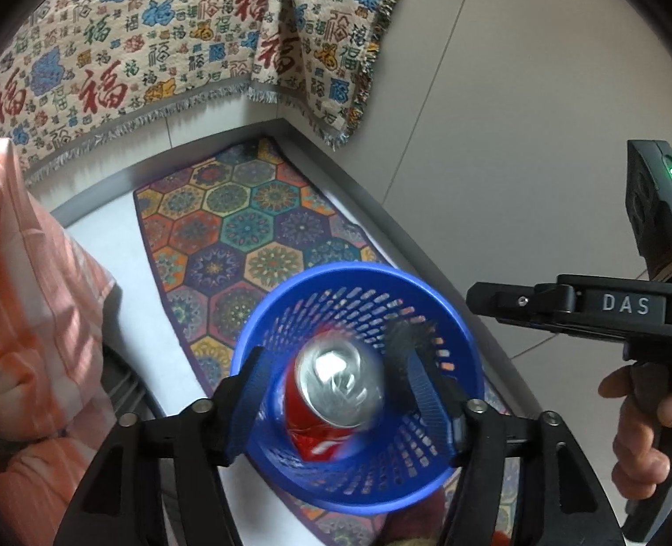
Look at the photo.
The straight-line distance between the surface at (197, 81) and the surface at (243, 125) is 228 millimeters.
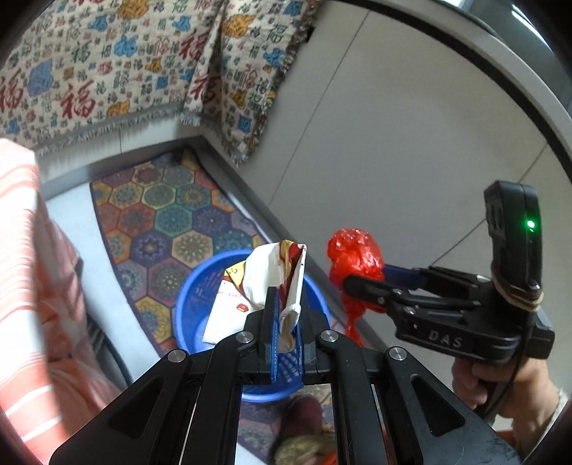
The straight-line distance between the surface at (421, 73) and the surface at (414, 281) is 361 millimeters.
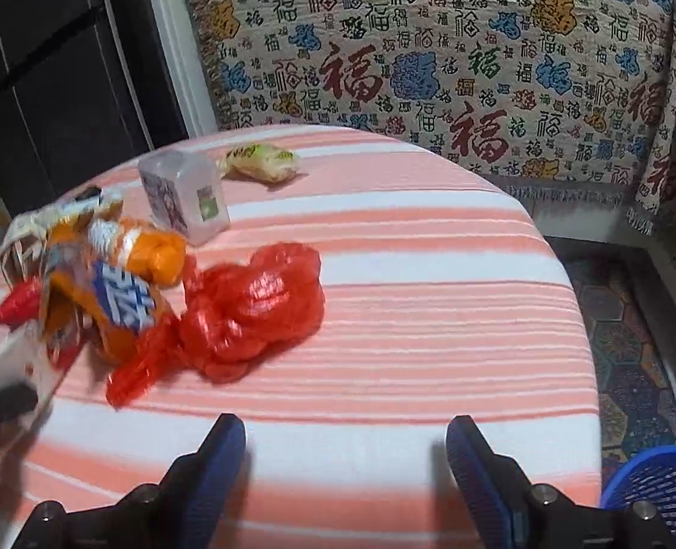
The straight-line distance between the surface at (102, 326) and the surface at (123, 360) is 25 millimeters.
